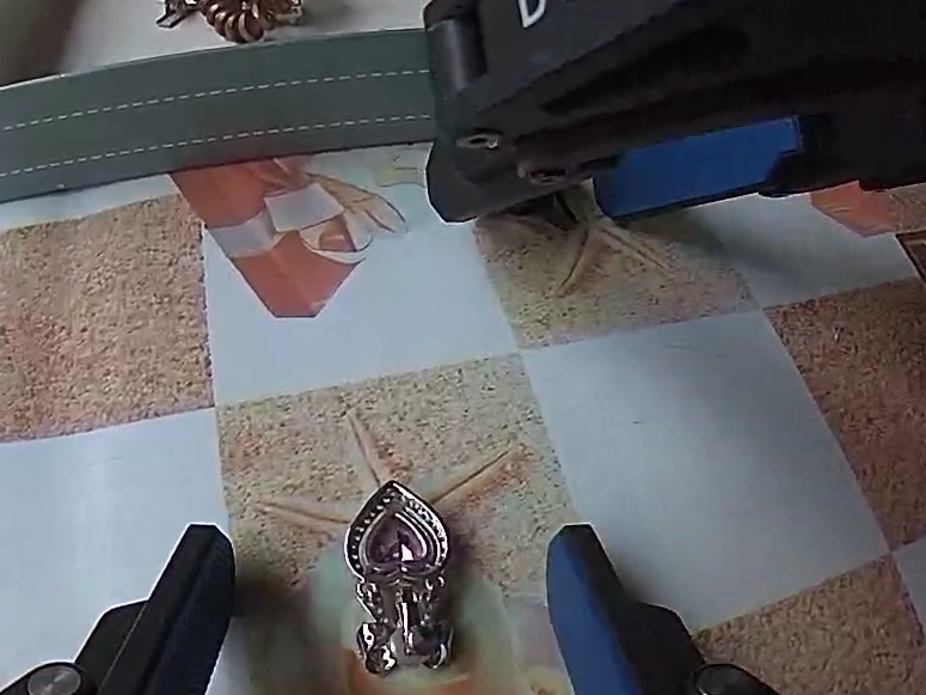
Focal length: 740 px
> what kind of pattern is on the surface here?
checkered, with beach-style prints
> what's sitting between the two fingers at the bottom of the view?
A shiny silver heart-shaped piece of jewelry is between them.
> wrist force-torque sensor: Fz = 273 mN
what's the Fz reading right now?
Fz is reading 273 mN.
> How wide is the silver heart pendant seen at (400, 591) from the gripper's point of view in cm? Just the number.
1.7
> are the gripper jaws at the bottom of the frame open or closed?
They're open, with a gap between them.
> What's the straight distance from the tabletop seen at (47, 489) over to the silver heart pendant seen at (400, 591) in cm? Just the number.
7.3
